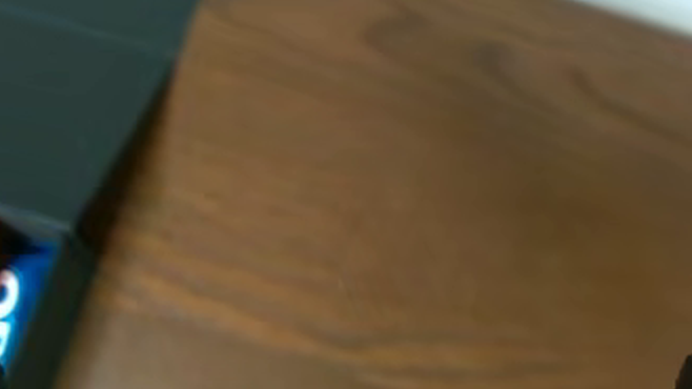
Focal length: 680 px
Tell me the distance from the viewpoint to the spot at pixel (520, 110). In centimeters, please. It's roughly 54.4 cm from the lens.
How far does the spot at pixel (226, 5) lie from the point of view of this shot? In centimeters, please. It's 53.9 cm away.
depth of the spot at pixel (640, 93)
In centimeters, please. Close to 56.4 cm.
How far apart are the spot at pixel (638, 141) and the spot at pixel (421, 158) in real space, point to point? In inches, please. approx 7.1 in
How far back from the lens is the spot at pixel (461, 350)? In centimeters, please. I'd say 48.0 cm.
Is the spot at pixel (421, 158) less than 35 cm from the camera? no
